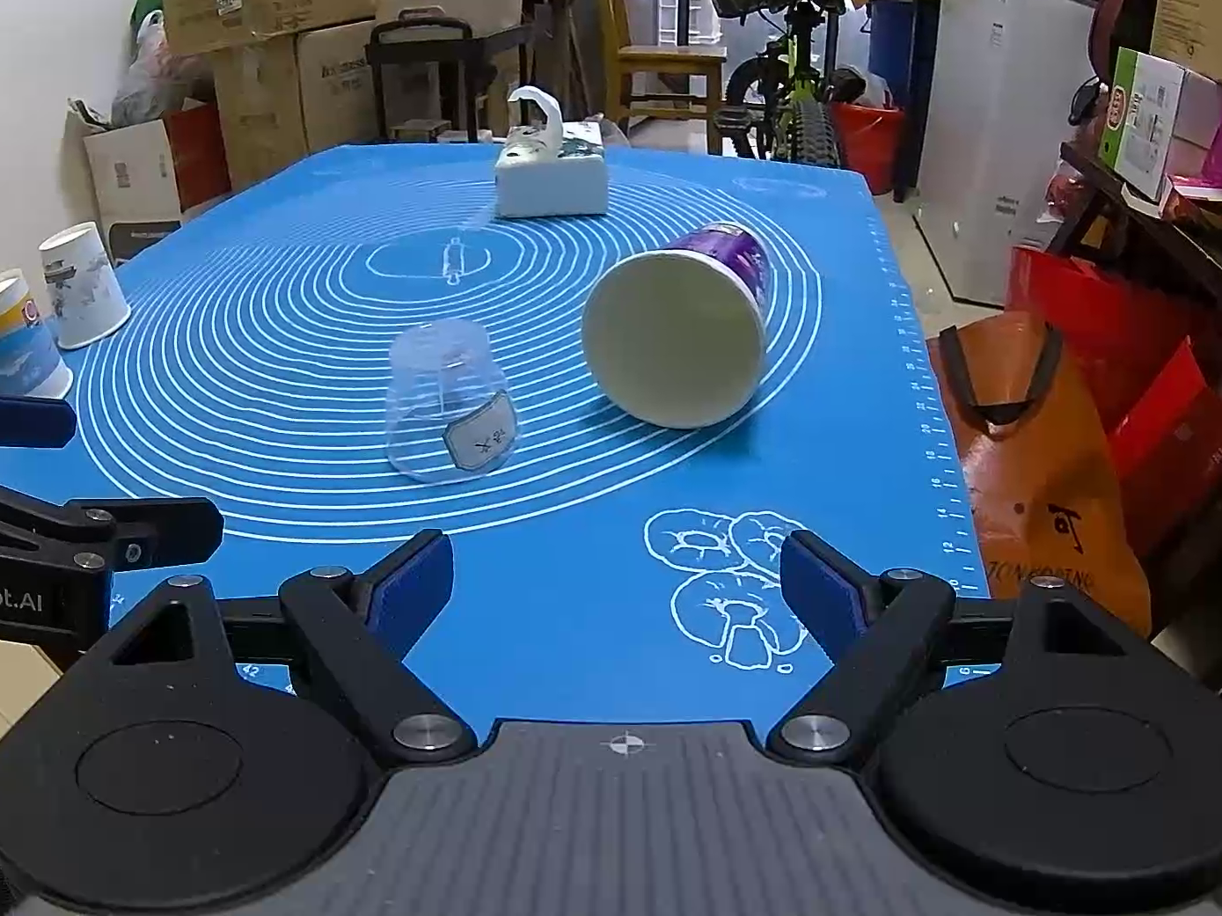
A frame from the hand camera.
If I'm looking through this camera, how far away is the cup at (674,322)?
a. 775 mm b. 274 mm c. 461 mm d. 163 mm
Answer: b. 274 mm
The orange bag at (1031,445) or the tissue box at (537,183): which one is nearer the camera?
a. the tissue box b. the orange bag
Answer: a. the tissue box
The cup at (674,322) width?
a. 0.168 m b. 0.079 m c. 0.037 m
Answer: b. 0.079 m
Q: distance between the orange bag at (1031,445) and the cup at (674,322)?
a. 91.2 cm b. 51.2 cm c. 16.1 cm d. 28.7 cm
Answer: b. 51.2 cm
